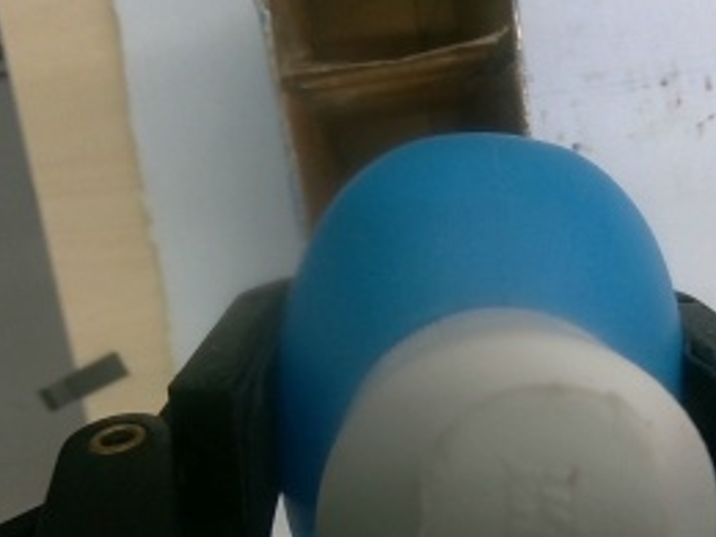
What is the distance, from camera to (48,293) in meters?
1.039

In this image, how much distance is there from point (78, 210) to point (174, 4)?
0.521 ft

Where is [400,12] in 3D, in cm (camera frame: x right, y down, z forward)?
(2.9, -17.1, 39.9)

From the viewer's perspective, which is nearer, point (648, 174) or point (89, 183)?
point (648, 174)

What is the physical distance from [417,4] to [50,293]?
875 mm

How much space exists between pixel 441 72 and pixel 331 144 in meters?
0.093

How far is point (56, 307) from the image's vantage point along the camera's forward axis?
1.040 metres

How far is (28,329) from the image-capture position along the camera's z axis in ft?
3.444

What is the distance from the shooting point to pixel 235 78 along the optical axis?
1.362 ft

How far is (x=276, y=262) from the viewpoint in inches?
16.69

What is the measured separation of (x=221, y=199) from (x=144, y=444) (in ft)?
1.204

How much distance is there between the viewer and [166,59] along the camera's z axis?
16.43 inches

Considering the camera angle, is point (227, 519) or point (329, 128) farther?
point (329, 128)

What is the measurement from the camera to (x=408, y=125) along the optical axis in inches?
15.76

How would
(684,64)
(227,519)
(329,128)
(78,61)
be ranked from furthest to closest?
(78,61), (684,64), (329,128), (227,519)

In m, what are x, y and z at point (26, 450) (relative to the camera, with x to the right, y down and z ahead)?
(-0.579, 0.320, 1.076)

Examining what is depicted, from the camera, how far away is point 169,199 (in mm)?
426

